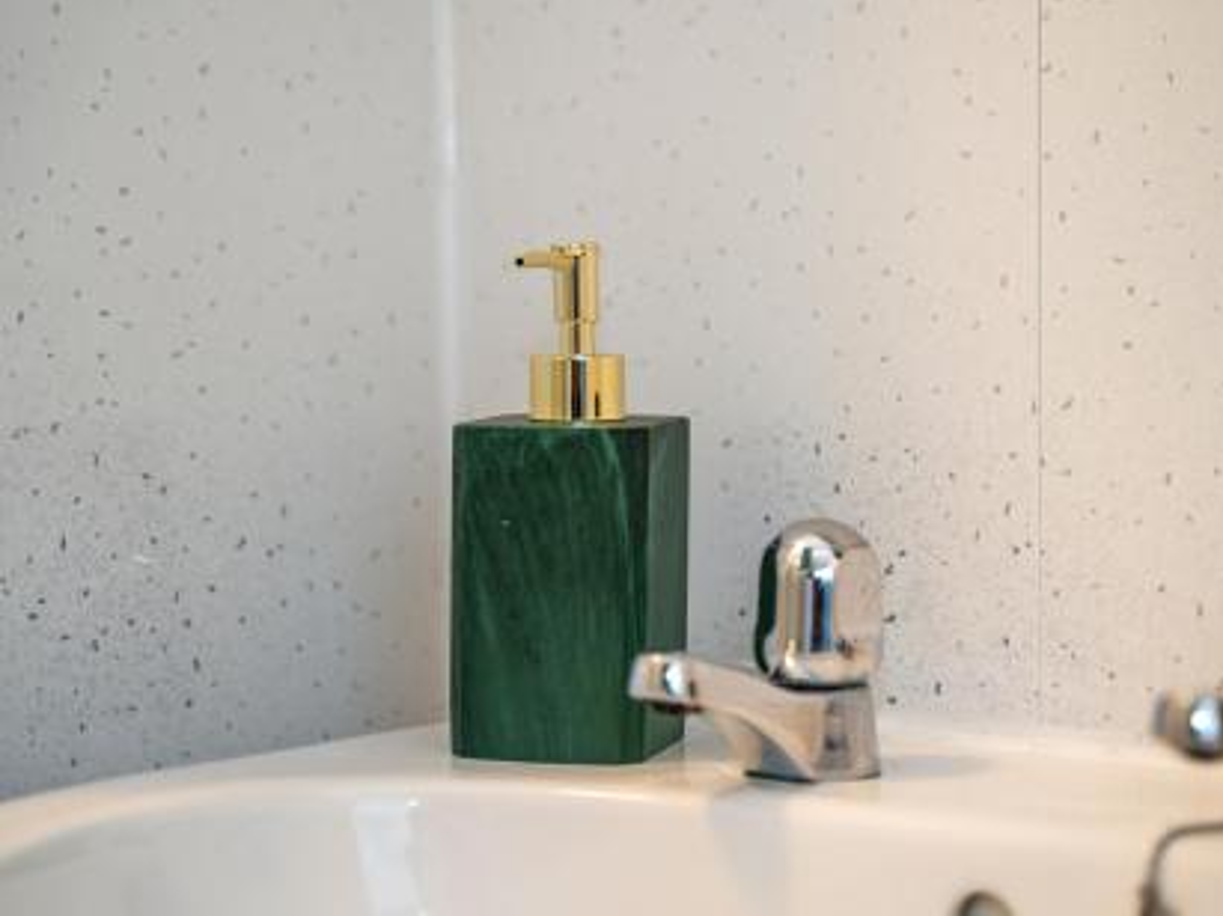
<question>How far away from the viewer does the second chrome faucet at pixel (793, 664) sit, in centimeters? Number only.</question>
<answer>137.2</answer>
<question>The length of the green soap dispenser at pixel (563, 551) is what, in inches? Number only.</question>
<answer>8.5</answer>
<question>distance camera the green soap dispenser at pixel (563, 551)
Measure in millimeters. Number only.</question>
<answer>1424</answer>
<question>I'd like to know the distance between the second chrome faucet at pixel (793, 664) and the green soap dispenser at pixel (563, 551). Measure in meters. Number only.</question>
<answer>0.116</answer>
